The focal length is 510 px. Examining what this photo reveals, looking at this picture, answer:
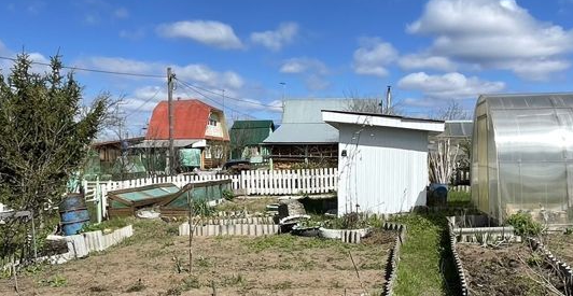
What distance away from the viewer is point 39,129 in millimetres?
11162

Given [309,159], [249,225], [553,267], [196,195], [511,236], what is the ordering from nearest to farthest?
1. [553,267]
2. [511,236]
3. [249,225]
4. [196,195]
5. [309,159]

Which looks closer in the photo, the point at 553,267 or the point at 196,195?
the point at 553,267

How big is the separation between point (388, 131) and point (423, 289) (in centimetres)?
807

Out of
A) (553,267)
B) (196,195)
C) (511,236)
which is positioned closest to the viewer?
(553,267)

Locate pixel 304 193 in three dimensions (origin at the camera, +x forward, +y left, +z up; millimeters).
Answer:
(21794, -881, -1991)

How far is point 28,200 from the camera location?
10742 millimetres

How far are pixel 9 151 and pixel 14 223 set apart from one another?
1466 mm

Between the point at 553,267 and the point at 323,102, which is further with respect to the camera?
the point at 323,102

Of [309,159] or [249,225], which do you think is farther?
[309,159]

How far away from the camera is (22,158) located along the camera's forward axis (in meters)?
11.0

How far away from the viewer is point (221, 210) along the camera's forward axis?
55.6ft

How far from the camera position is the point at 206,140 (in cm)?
3982

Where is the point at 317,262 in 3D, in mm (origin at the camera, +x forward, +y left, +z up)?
(9682, -638, -2207)

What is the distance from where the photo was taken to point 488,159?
13.0 m

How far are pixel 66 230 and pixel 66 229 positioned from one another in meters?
0.03

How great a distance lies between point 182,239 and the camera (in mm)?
12362

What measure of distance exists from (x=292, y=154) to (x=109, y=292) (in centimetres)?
2515

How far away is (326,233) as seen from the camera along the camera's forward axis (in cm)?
1177

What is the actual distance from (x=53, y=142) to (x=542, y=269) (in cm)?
980

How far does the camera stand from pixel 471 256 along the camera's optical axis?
9.20 m

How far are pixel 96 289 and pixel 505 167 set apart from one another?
31.2ft

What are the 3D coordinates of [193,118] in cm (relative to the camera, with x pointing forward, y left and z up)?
(4170, 716, 218)
